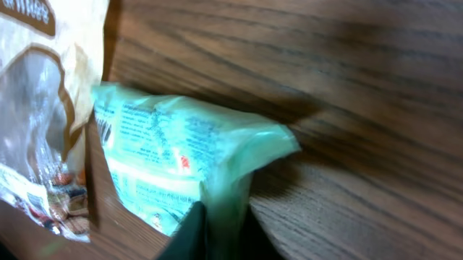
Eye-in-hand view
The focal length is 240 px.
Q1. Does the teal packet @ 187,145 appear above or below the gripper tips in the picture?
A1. above

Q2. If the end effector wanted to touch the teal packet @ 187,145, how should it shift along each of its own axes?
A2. 1.9cm left, 2.0cm up, 2.1cm forward

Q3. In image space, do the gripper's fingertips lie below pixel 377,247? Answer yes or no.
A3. no

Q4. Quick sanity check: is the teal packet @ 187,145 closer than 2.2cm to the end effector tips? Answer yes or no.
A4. no

